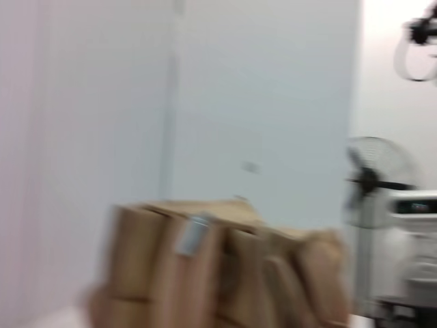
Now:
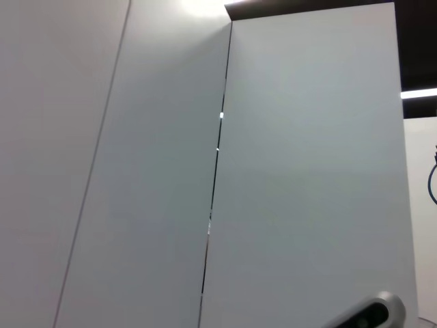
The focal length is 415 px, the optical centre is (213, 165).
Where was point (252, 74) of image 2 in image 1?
out of view
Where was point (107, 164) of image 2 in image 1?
out of view
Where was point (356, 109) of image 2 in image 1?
out of view
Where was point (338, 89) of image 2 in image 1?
out of view
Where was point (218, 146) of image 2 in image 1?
out of view
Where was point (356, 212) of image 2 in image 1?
[320, 30]
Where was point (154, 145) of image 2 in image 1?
out of view
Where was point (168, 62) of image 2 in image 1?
out of view
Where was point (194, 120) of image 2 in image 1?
out of view
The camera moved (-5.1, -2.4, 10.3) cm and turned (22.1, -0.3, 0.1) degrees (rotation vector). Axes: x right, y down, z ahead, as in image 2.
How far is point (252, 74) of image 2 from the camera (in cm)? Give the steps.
Match in image 1: out of view, so can't triangulate
Depth by eye ~ 105.8 cm
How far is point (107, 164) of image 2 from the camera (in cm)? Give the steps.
Match in image 1: out of view, so can't triangulate
Depth by eye ~ 60.5 cm
